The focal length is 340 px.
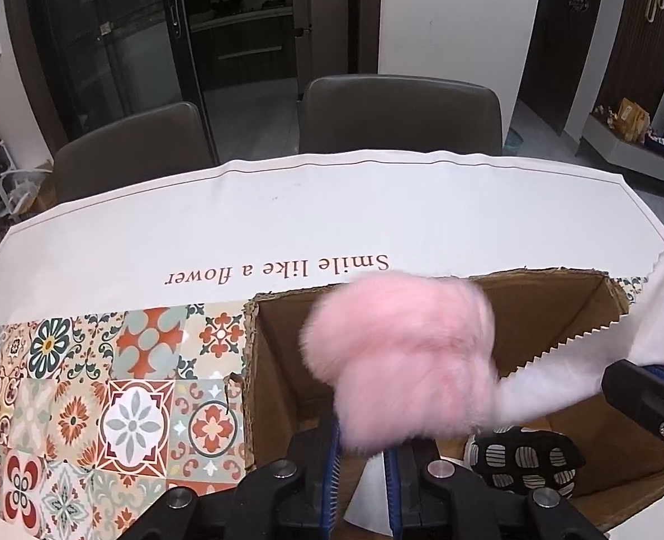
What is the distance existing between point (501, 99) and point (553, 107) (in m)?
1.822

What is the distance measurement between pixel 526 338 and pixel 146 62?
167.6 centimetres

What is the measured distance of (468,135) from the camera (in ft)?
1.889

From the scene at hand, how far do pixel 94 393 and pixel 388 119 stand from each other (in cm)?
60.7

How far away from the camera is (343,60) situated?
1.266 meters

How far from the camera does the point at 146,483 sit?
24.1 cm

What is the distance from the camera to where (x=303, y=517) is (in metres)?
0.061

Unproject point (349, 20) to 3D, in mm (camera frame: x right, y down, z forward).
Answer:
(41, -996, 1100)

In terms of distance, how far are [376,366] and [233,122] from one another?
2696 millimetres

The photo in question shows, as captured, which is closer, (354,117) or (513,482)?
(513,482)

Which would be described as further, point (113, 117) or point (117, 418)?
point (113, 117)

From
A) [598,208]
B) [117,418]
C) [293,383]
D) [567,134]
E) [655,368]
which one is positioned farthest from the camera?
[567,134]

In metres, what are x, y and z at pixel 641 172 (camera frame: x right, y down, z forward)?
(2.196, -0.829, 1.666)

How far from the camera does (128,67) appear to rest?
3.789 ft

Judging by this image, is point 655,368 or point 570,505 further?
point 655,368

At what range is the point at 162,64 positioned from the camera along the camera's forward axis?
3.885 ft

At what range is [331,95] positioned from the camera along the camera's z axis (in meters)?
0.560

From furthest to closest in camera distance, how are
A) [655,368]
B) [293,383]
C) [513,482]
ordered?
[293,383]
[513,482]
[655,368]

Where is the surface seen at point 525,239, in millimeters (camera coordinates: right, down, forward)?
(262, -49, 419)

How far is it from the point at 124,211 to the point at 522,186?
0.678 metres

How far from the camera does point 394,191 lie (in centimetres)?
49.0

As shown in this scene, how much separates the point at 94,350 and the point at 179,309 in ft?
0.416

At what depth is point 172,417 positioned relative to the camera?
0.285 m
